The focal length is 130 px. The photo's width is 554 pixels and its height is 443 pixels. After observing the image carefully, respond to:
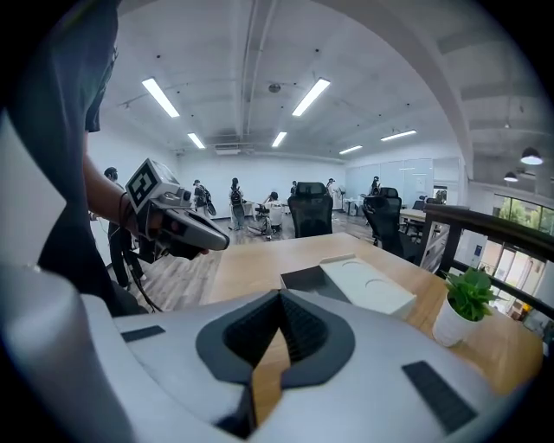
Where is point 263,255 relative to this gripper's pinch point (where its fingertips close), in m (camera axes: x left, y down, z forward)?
(0.067, 0.100, 0.503)

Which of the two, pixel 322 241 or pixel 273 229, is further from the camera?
pixel 273 229

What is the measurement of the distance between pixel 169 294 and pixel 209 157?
518.7 cm

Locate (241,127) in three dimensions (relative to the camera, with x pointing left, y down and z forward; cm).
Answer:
(120.7, -312.4, 361.1)

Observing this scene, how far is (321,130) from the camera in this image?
4.132 metres

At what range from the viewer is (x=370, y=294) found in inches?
9.36

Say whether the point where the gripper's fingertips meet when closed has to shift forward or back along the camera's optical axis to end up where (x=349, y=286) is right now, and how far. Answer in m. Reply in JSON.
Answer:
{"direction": "forward", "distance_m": 0.170}

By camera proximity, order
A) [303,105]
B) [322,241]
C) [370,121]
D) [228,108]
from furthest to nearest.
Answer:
[370,121], [228,108], [303,105], [322,241]

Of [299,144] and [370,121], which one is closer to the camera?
[370,121]

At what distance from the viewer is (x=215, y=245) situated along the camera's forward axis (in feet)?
0.613

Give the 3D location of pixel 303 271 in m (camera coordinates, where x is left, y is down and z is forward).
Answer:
(-0.072, 0.142, 0.373)

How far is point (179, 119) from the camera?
251.6 cm

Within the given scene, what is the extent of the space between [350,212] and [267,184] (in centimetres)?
376.6

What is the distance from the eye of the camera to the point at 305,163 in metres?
5.323

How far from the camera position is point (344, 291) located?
267 millimetres

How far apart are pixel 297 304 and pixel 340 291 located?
0.258m

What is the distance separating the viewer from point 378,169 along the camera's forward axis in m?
4.175

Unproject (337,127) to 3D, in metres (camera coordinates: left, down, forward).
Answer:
(-2.090, -3.460, 3.862)

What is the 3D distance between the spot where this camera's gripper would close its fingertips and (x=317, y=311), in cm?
4.9

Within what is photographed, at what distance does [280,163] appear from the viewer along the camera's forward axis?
5.170 metres

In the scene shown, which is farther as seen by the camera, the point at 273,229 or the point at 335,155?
the point at 335,155

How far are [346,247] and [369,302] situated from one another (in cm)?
46.7

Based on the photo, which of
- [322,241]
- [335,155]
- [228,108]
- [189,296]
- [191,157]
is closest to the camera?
[322,241]

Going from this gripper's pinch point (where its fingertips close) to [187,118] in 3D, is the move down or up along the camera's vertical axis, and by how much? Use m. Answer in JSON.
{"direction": "up", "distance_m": 2.967}

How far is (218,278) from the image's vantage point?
433mm

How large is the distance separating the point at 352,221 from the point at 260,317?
503.1 cm

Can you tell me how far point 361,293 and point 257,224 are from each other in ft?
13.773
